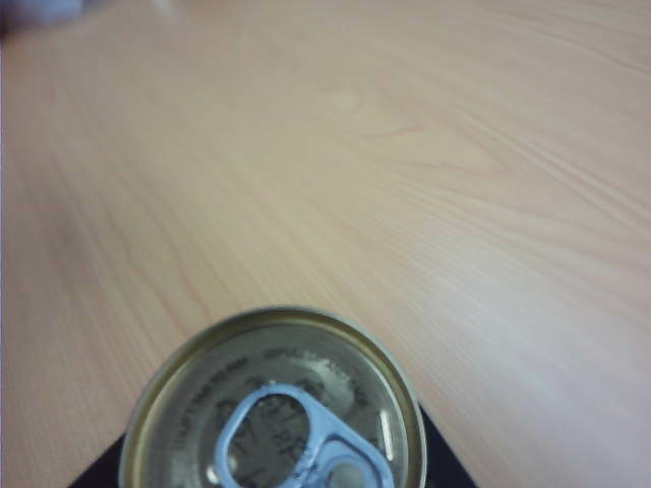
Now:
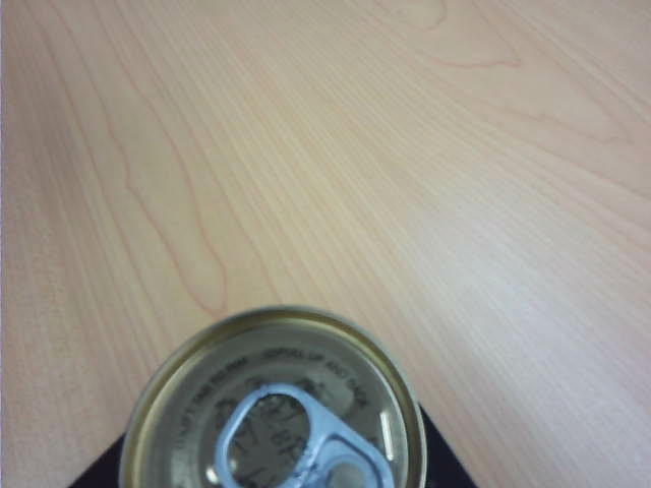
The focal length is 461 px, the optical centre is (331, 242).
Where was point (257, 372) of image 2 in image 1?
moved
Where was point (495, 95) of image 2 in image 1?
[406, 154]
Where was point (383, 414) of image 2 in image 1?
moved
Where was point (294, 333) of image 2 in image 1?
moved
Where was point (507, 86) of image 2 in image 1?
[415, 147]
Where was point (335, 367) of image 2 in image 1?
moved
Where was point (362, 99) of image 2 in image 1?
[305, 171]
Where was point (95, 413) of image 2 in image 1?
[116, 429]
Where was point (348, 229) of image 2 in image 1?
[300, 267]
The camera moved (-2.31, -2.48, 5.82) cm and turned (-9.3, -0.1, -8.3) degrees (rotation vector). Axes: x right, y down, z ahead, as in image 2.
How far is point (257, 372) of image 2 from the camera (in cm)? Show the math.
In image 1: it moved, so can't triangulate
Depth ≈ 9.4 cm
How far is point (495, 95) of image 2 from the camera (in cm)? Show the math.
In image 1: (406, 154)
Lens distortion: small
Without the rotation = (406, 154) rotated by (9.3, 0.1, 8.3) degrees = (428, 86)
Parallax in x = 428 - 495 = -67 px
Pixels from centre = 428 - 331 = 97 px
Depth = (focal length * move right - pixels from centre * move ahead) / parallax = (461 * (-2.31) - 97 * 5.82) / (-67) = (-1064.91 - 564.54) / (-67) = -1629.45 / (-67) = 24.3 cm
